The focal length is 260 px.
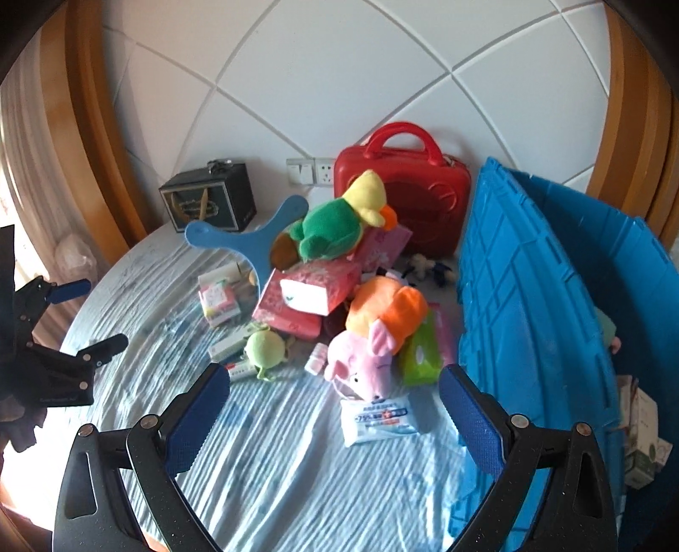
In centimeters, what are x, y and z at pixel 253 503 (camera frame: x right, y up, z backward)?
(-11.6, -30.4, -25.8)

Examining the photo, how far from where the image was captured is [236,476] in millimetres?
284

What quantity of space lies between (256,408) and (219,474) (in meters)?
0.127

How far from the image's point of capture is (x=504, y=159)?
0.403 metres

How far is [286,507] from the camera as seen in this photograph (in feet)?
0.849

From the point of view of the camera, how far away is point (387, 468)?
0.313 m

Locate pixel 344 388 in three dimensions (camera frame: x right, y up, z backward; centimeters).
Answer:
(1.1, -14.3, -34.9)

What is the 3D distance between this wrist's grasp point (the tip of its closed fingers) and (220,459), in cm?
32.6

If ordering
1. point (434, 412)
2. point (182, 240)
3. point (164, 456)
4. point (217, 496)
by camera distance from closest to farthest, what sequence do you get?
point (164, 456) → point (217, 496) → point (434, 412) → point (182, 240)

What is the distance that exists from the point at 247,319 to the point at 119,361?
1.067ft

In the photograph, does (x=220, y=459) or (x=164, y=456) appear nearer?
(x=164, y=456)

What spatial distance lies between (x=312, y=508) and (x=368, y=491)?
0.271 feet

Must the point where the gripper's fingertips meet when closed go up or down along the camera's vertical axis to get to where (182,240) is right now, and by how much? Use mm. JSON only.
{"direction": "up", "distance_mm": 175}

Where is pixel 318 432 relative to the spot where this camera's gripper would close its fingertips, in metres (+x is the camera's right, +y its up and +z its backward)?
(-0.028, -0.180, -0.216)

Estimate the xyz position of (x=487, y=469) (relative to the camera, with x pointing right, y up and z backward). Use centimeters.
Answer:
(5.0, -6.1, -6.0)

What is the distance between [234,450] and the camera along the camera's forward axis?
31.2 centimetres

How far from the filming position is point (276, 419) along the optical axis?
1.177 ft

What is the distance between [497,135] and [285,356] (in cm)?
57.0

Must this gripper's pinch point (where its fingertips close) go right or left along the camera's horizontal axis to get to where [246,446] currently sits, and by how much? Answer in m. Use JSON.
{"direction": "left", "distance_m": 0.135}

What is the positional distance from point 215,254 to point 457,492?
720 millimetres

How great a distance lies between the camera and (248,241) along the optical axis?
1.316 feet

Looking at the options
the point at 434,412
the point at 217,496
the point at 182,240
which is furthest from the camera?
the point at 182,240

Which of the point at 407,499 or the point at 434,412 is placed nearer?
the point at 407,499

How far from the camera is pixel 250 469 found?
0.969ft

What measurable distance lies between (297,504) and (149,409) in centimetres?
30.4

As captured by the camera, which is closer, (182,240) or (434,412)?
(434,412)

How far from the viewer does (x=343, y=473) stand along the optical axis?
0.304 m
